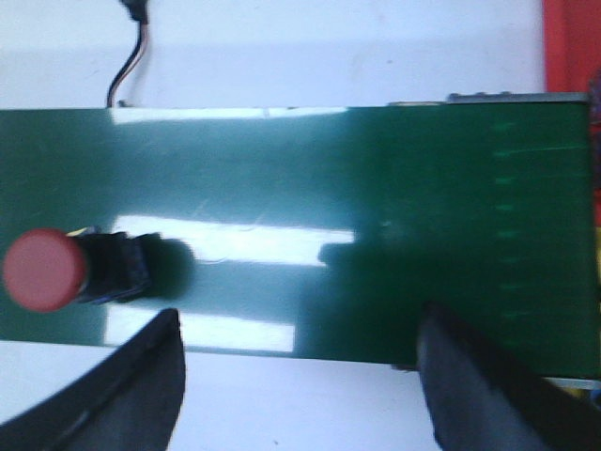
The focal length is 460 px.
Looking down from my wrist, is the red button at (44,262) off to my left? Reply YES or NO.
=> YES
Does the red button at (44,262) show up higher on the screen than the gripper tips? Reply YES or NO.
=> YES
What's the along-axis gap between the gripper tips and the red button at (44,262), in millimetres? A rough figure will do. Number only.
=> 48
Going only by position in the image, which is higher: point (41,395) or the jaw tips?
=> the jaw tips
